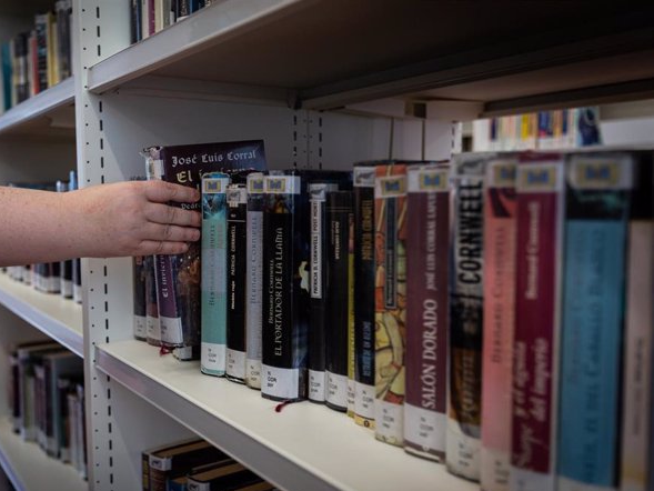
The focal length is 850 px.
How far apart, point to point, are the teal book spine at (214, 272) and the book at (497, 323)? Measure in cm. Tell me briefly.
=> Looks like 34.8 cm.
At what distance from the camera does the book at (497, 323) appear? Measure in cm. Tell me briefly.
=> Roughly 64.0 cm.
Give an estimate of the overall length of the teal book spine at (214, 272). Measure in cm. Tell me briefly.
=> About 21.4 cm, I think.
